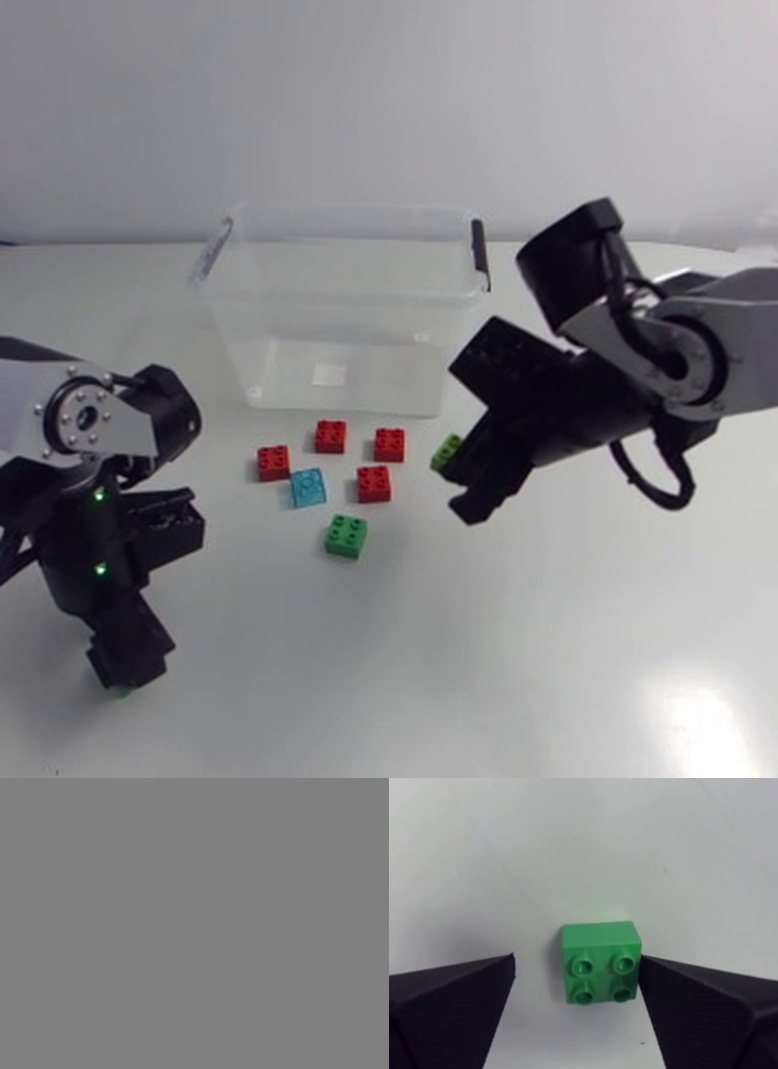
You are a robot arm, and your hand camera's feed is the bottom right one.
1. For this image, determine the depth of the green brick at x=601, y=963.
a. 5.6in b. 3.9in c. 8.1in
b. 3.9in
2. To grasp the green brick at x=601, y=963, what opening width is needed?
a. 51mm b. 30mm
b. 30mm
